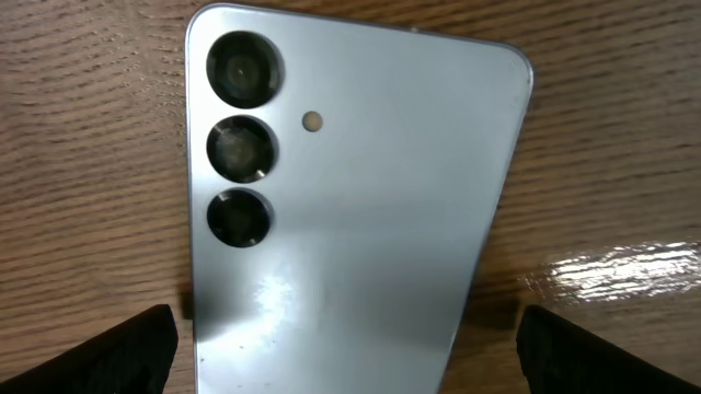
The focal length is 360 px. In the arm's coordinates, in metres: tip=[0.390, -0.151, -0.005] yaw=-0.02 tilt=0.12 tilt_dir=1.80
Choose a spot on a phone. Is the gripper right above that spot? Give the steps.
Phone: at (356, 116)
Going straight down, the gripper lands at: (347, 319)
Gap right in the image ~ 0.001 m
Gap up in the image ~ 0.055 m
Image right, in the arm's axes = (cos(yaw), sin(yaw)) = (cos(-0.02), sin(-0.02)) = (1.000, -0.020)
Image up, in the arm's axes = (-sin(yaw), cos(yaw)) = (0.020, 1.000)
Move = gap right * image right + gap up * image up = 0.001 * (1.000, -0.020) + 0.055 * (0.020, 1.000) = (0.002, 0.055) m
New position = tip + move = (0.390, -0.151) + (0.002, 0.055) = (0.392, -0.096) m
Distance to move = sqrt(0.002**2 + 0.055**2) = 0.055 m
Lined up (within 0.02 m)? 0.055 >= 0.02, so no
